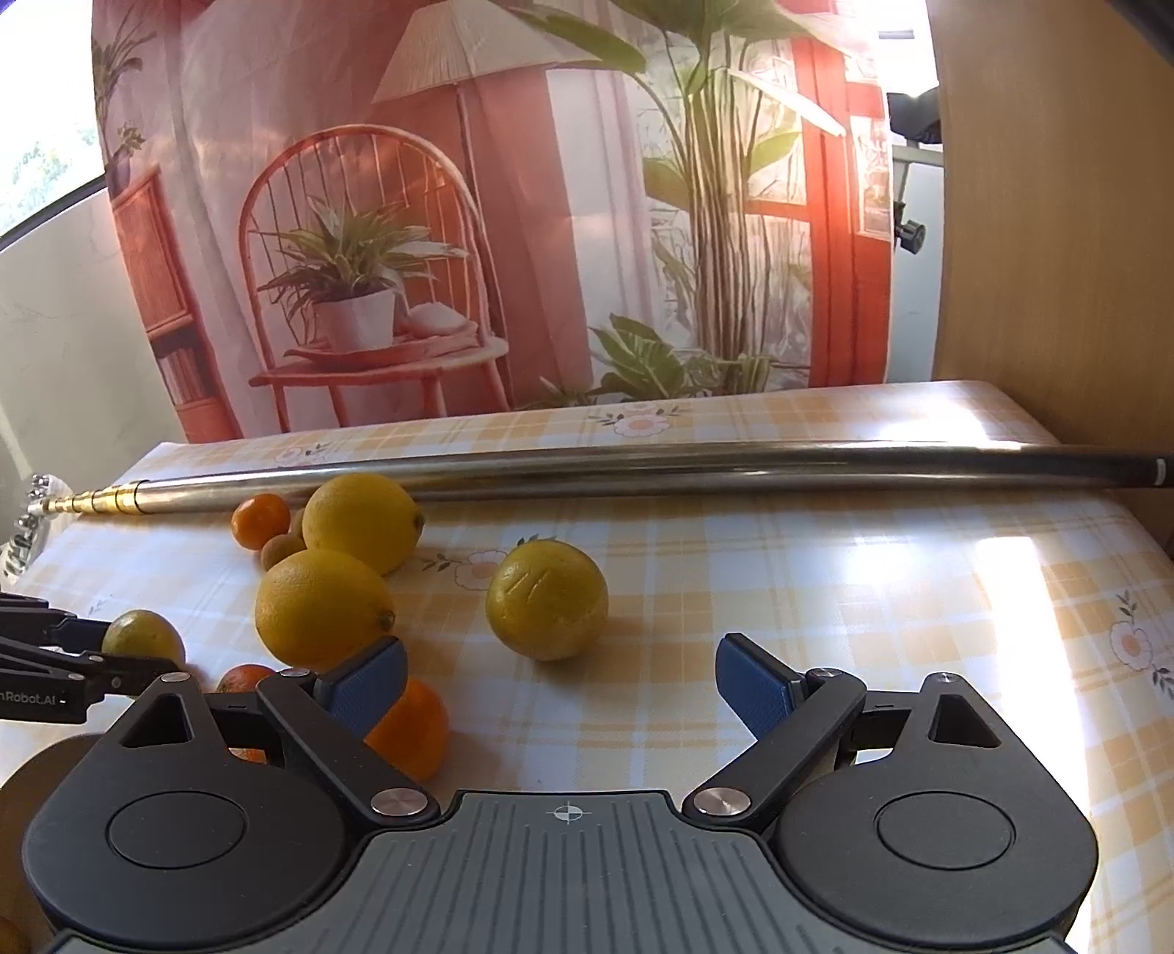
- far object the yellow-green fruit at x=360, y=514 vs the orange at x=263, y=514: orange
